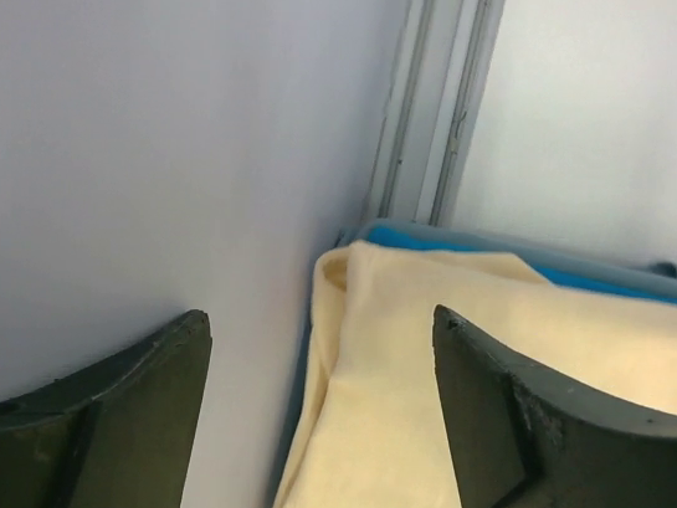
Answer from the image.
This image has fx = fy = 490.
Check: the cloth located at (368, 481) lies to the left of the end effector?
nope
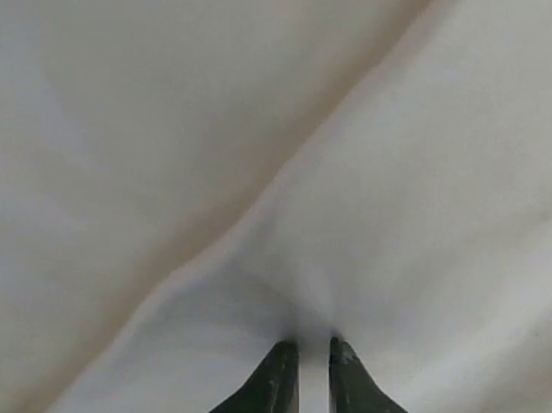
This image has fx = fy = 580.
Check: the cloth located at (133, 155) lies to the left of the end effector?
yep
